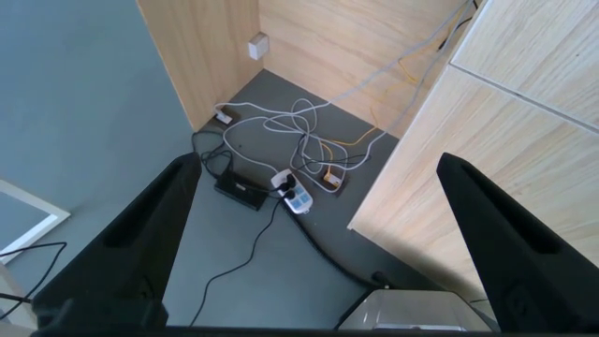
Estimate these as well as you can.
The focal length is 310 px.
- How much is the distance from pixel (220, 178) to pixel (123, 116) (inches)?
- Roughly 20.0 in.
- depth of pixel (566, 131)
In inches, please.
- Roughly 15.8 in.
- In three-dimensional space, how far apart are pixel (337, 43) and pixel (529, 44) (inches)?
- Roughly 30.0 in.
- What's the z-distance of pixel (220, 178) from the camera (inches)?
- Roughly 42.8 in.
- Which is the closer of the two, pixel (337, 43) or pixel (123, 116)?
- Pixel (337, 43).
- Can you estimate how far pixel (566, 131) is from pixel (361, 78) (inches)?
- Roughly 29.8 in.
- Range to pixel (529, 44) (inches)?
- Roughly 13.9 in.
